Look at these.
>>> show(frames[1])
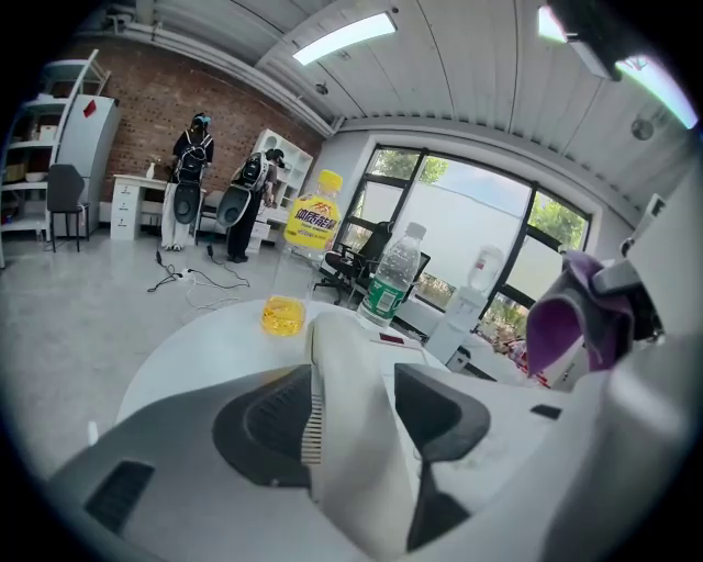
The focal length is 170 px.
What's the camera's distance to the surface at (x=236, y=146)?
1.80 m
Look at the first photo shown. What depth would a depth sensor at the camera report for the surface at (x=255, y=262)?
2.09 m
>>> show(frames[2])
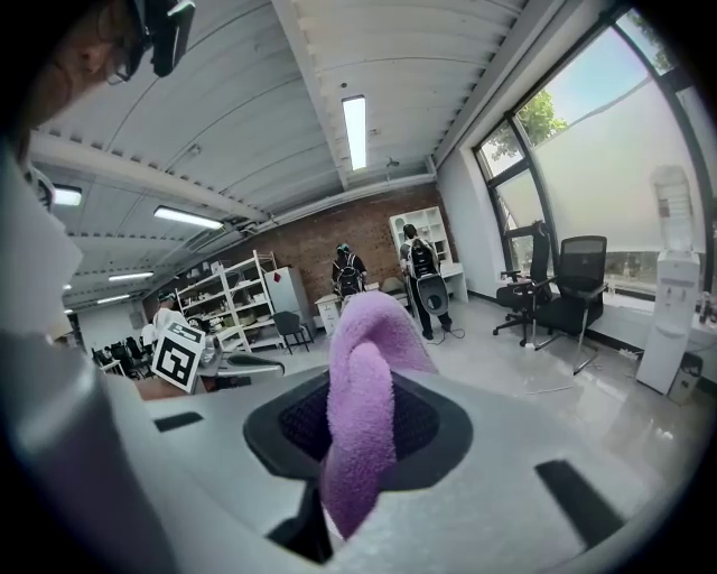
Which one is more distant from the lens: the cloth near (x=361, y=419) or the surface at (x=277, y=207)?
The surface at (x=277, y=207)
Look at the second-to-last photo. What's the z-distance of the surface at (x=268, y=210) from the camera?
2.39 m
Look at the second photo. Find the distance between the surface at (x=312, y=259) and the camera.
3.51 m
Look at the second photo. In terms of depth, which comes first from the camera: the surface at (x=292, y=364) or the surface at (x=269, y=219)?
The surface at (x=292, y=364)
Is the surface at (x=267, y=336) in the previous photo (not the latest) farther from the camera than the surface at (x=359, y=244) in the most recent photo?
No
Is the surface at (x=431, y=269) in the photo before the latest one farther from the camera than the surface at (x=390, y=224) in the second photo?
No
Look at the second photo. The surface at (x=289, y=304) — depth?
2.99 m
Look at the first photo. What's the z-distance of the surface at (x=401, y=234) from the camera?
2.42 m
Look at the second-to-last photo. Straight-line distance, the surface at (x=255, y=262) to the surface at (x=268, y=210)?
0.96 m
